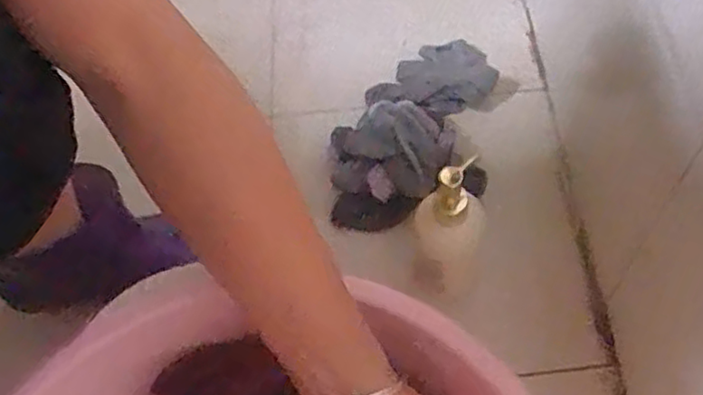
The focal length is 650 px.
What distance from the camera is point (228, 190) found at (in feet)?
1.162

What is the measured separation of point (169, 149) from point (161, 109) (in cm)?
2.2

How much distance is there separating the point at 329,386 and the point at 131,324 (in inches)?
6.39

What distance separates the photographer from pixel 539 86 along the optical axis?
0.688 m

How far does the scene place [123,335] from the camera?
46.7 centimetres

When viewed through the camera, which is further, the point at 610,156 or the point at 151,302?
the point at 610,156

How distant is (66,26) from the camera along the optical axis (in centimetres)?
30.8

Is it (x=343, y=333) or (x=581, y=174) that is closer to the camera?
(x=343, y=333)

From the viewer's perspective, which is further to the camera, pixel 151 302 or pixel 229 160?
pixel 151 302

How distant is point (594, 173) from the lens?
647mm

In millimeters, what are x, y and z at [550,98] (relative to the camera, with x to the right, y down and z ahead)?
(214, -107, 677)

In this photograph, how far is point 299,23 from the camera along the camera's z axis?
0.764m

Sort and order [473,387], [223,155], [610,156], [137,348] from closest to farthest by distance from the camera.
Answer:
[223,155]
[473,387]
[137,348]
[610,156]

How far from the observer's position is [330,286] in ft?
1.217

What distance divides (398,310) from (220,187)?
14.8cm

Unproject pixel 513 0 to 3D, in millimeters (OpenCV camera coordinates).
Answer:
(193, -235, 752)

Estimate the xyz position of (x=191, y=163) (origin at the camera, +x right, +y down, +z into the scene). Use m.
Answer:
(-0.082, -0.018, 0.350)

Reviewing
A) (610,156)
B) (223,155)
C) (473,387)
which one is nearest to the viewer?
(223,155)

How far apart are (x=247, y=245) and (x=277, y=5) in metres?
0.486

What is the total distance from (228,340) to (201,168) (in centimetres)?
18.5

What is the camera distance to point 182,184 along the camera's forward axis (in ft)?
1.174

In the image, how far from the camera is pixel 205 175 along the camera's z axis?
0.352m
